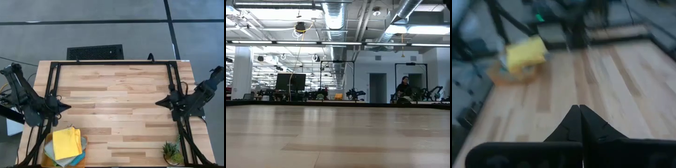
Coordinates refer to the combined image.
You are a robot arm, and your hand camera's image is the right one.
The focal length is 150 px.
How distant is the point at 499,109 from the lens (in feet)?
1.512

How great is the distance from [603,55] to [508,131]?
45.7 cm

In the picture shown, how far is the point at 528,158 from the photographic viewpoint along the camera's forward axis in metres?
0.036

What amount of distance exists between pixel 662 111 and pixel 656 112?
0.66 inches

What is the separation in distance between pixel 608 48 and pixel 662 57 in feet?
0.683

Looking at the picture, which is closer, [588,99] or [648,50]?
[588,99]

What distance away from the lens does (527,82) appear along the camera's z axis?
1.787 feet

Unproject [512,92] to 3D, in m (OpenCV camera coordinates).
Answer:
(-0.174, 0.029, 0.512)

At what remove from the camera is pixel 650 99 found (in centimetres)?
43.4

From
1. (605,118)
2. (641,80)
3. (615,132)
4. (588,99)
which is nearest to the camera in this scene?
(615,132)

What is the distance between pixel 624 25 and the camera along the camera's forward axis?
2.648 ft

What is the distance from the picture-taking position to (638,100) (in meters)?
0.436

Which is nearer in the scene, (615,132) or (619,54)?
(615,132)

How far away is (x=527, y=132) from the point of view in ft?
1.289

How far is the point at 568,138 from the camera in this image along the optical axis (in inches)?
2.37

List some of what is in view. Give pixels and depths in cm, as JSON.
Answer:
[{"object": "orange tray", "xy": [496, 76], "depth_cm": 56.3}]

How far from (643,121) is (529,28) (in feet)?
2.035

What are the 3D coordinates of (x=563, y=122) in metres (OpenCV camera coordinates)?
(0.000, 0.019, 0.076)
